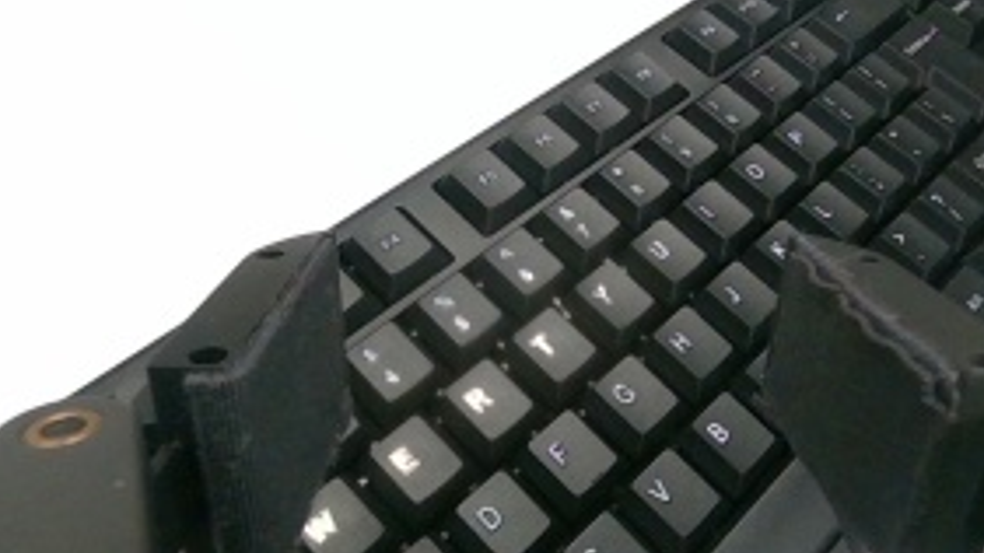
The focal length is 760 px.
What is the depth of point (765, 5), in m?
0.217
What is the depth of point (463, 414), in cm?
14.8
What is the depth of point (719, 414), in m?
0.156
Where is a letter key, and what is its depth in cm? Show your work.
Position in the image: (537, 449)
Edge pixels: (539, 434), (598, 493)
Size in pixels = sqrt((598 - 539)**2 + (493 - 434)**2) = 83 px
True size ~ 1.6 cm
Distance = focal length * true size / size in pixels = 760 * 1.6 / 83 = 14.7 cm
